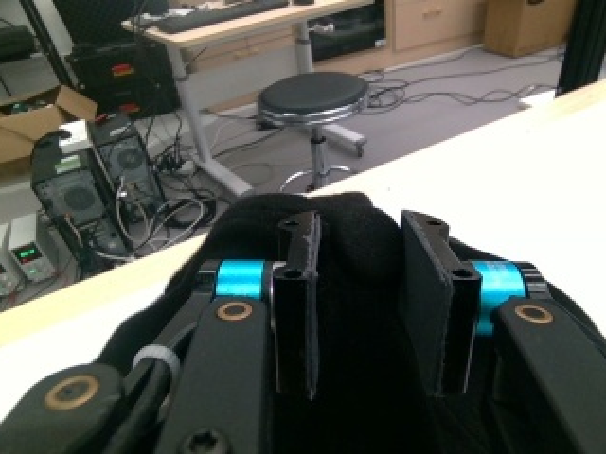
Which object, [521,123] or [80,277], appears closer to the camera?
[521,123]

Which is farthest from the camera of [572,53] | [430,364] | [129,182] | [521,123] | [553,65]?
[553,65]

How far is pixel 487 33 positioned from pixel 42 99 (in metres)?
2.855

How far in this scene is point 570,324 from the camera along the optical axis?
0.063m

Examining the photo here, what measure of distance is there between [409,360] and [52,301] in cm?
37.5

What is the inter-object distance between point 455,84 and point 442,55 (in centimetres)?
60.8

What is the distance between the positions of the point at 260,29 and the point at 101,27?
65.46 inches

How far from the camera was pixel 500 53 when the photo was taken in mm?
2764

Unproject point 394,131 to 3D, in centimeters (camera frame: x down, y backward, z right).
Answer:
(-46.8, -199.5, 45.1)

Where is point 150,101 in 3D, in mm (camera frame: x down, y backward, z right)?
(-780, -2578, -940)

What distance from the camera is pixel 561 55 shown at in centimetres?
259.5

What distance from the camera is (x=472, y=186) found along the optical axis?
402 mm

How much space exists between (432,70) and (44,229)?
2.343 m

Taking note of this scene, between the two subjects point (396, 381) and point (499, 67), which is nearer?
point (396, 381)

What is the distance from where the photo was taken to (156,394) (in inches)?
2.33

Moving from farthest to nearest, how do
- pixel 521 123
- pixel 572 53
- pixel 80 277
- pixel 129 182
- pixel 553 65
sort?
pixel 553 65 → pixel 129 182 → pixel 80 277 → pixel 572 53 → pixel 521 123

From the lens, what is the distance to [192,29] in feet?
4.257

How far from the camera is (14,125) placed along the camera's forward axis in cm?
201.4

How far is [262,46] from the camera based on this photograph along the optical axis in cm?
181.6

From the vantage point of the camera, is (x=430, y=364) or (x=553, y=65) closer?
(x=430, y=364)

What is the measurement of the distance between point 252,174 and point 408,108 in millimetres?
966

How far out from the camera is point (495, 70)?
2.516 meters

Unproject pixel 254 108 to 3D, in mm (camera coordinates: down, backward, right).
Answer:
(-712, -2487, -287)
